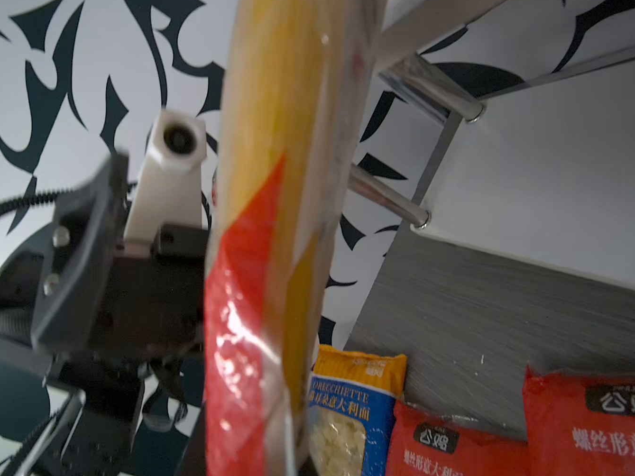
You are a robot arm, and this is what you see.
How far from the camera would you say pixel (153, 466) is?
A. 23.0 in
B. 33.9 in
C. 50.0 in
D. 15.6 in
A. 23.0 in

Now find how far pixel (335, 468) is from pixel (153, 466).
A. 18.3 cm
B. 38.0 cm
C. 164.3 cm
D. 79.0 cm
B. 38.0 cm

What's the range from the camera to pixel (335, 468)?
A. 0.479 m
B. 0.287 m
A. 0.479 m

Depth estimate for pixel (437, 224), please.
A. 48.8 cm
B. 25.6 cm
A. 48.8 cm

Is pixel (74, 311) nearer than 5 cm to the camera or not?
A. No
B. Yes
A. No

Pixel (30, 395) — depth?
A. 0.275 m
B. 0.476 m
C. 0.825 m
B. 0.476 m

